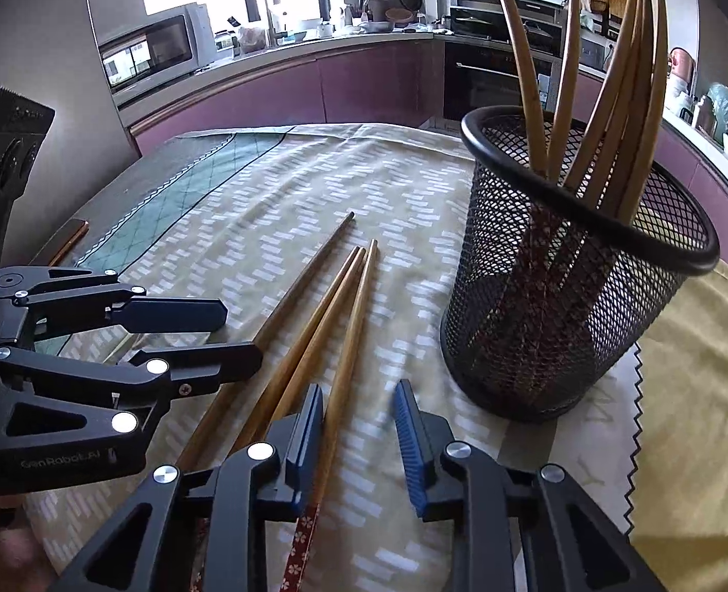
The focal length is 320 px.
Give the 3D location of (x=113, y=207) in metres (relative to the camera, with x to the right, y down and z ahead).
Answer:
(-0.299, -0.112, 0.281)

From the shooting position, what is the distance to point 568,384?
9.3 cm

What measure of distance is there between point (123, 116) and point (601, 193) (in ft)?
2.566

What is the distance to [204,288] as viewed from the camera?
0.178m

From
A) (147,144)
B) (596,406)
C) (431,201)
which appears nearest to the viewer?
(596,406)

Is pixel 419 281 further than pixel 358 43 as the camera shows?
No

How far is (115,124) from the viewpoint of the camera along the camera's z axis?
384 millimetres

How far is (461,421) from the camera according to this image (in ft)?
0.386

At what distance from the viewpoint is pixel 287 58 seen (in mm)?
788

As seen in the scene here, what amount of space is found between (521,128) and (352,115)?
1387 mm

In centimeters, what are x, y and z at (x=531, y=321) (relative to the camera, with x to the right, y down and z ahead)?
(4.8, 0.7, 8.1)

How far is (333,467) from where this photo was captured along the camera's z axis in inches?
4.29

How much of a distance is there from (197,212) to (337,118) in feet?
3.758

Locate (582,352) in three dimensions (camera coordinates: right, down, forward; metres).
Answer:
(0.066, 0.016, 0.078)

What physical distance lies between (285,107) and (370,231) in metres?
0.933

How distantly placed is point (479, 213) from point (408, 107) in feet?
6.879

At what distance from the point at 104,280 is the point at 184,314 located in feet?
0.164

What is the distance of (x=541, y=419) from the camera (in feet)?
0.366

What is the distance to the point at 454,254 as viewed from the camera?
18.0cm

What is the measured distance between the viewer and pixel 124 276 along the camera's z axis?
0.192 metres

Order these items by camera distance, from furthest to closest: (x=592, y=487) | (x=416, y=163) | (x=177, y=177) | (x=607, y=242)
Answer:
(x=177, y=177)
(x=416, y=163)
(x=592, y=487)
(x=607, y=242)

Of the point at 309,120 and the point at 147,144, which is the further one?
the point at 309,120

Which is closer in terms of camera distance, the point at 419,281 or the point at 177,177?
the point at 419,281
